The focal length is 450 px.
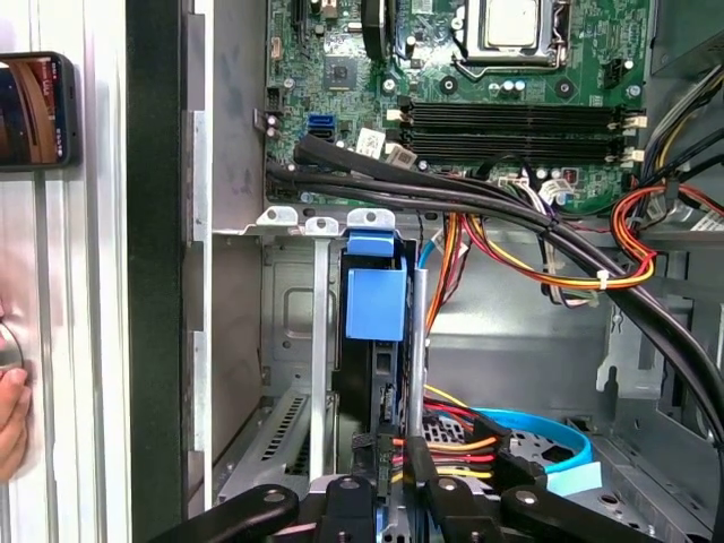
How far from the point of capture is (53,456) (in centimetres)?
34.6

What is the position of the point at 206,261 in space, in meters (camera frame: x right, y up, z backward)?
(-0.055, 0.005, -0.157)

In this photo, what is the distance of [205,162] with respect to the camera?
153 mm

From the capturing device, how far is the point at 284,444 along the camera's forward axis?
23.7 cm

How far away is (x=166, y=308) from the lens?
0.151 metres

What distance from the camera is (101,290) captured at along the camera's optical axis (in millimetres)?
334

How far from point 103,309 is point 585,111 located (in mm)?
366

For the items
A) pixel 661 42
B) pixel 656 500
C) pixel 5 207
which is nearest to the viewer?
pixel 656 500

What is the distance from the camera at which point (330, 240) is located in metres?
0.166

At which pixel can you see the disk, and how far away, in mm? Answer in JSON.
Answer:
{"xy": [376, 303], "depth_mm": 164}

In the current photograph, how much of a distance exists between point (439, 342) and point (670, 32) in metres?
0.247

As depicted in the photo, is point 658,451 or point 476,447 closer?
point 476,447

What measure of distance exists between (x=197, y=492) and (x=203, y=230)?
0.096 m

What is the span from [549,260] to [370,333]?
135mm

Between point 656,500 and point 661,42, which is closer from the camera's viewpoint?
point 656,500

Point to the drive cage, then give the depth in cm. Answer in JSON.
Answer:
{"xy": [290, 329], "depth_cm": 32.4}

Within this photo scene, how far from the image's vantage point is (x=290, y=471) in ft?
0.695

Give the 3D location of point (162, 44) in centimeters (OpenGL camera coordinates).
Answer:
(-6.5, 7.6, -14.4)

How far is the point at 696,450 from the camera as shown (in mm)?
228

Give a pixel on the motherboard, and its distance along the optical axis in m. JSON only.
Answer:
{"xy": [499, 92], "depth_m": 0.290}
